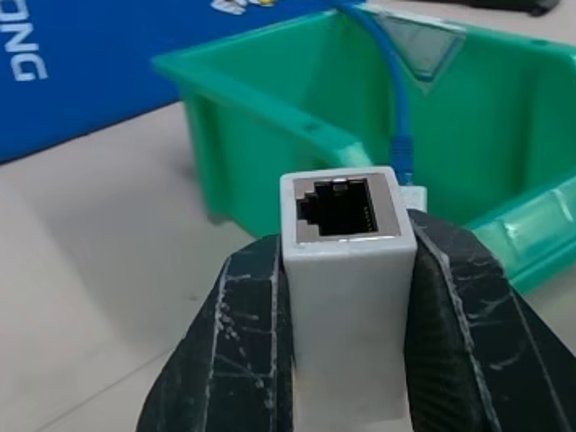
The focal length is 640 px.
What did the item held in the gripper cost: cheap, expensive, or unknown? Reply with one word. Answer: Unknown
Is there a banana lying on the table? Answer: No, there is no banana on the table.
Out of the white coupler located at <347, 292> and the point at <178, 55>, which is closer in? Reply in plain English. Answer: Pretty sure it's the white coupler located at <347, 292>.
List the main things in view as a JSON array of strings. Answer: ["white network socket piece", "black gripper fingers", "green bin", "blue cable", "blue mat with white lettering", "pale tabletop"]
